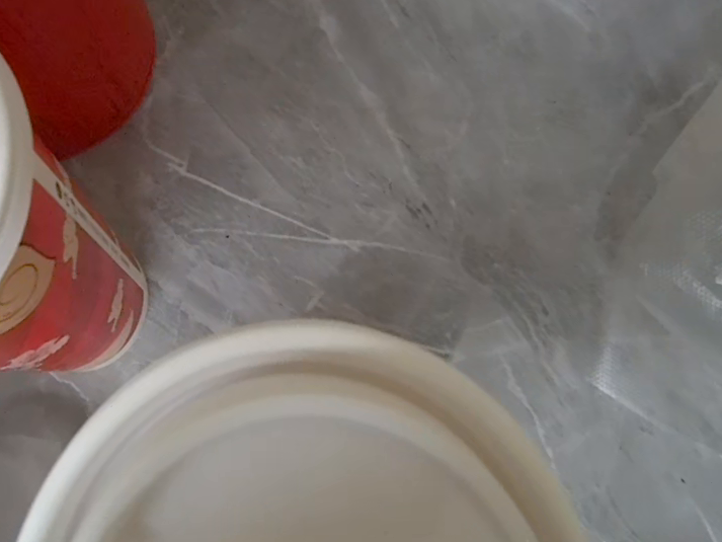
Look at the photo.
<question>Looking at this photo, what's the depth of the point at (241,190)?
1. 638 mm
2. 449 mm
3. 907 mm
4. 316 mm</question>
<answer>4.</answer>
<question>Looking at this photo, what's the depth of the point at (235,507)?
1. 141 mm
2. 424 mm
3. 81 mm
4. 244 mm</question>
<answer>3.</answer>
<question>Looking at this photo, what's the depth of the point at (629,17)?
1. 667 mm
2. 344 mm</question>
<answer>2.</answer>
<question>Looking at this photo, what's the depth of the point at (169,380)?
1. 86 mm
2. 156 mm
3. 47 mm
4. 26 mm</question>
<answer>1.</answer>
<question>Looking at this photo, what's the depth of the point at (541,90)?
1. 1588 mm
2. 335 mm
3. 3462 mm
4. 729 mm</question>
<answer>2.</answer>
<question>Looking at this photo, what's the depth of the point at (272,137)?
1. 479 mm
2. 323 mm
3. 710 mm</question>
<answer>2.</answer>
